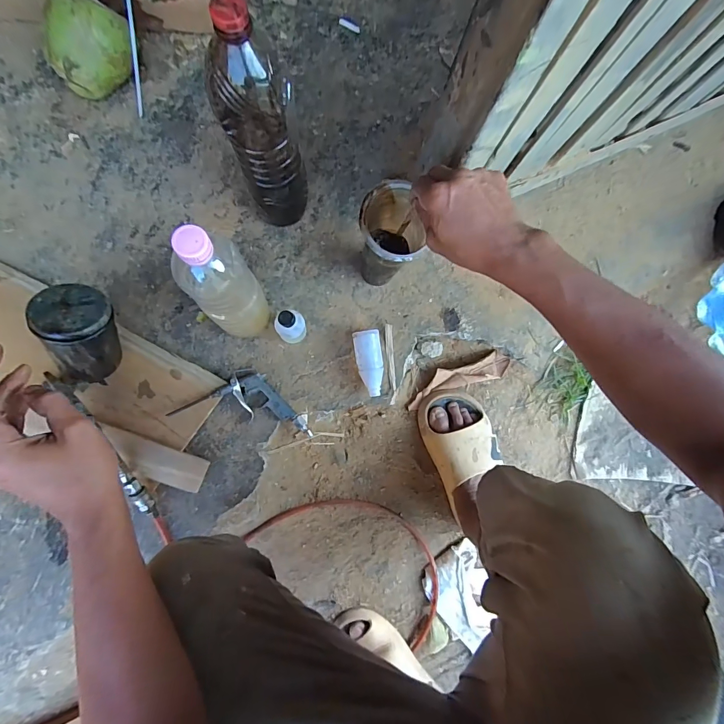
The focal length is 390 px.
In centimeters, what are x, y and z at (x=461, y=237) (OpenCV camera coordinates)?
(9.3, -11.6, 36.3)

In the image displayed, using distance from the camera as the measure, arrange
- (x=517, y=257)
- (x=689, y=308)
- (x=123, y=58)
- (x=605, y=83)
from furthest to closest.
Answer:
(x=689, y=308), (x=123, y=58), (x=605, y=83), (x=517, y=257)

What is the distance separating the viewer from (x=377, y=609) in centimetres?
68.0

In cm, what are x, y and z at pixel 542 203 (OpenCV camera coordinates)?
(31.2, -27.3, 67.4)

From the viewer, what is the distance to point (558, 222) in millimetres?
674

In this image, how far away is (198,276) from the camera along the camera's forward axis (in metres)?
0.39

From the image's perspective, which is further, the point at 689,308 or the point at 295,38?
the point at 689,308

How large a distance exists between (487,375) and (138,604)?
1.835ft

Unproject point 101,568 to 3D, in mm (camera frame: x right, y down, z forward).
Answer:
(-210, 167, 315)

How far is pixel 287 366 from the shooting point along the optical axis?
0.60 metres

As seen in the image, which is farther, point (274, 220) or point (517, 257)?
point (274, 220)

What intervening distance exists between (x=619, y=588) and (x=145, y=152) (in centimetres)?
77.0

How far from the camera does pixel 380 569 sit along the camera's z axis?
681 mm

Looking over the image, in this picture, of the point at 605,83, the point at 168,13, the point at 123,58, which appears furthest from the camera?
the point at 168,13

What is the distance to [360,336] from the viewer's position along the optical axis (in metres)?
0.59

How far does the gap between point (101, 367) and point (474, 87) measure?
0.52 meters

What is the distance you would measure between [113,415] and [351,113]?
604 mm

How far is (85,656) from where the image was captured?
0.995 ft

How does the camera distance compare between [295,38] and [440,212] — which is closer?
[440,212]

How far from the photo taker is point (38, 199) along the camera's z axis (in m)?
0.58

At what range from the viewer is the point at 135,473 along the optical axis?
0.55 m

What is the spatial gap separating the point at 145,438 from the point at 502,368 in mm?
578

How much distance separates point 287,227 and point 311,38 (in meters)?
0.33
